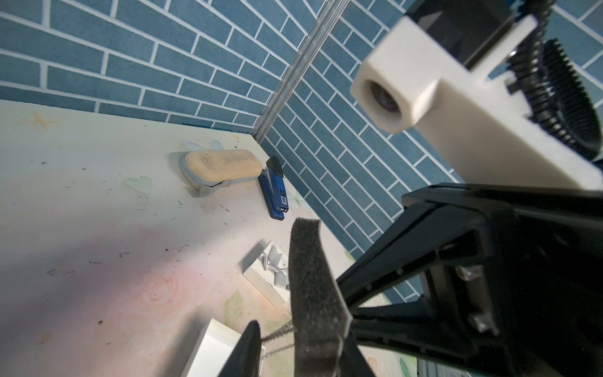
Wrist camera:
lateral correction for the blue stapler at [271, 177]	Left: 5.6 centimetres
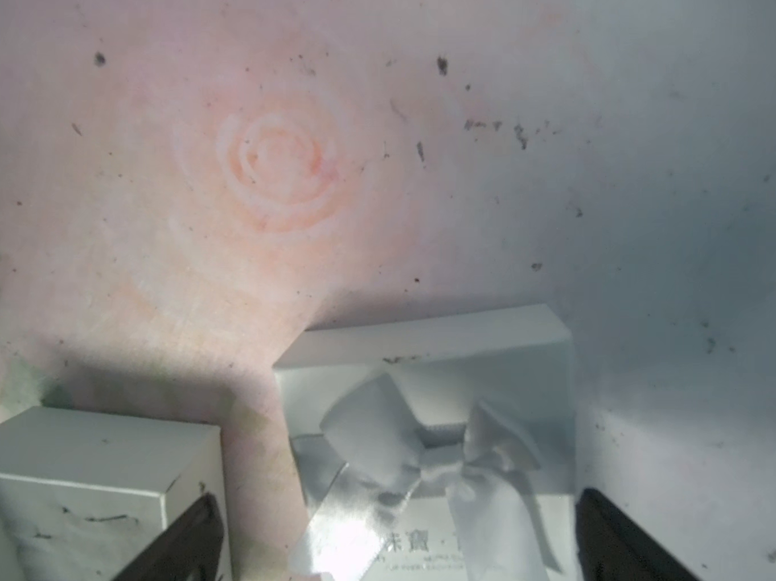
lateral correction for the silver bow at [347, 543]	Left: 1.1 centimetres
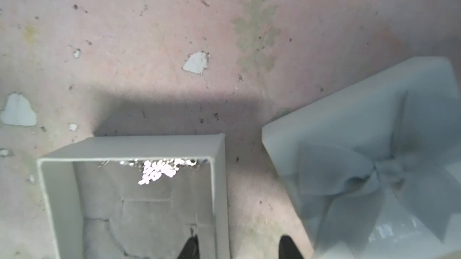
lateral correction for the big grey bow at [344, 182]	Right: 4.2 centimetres
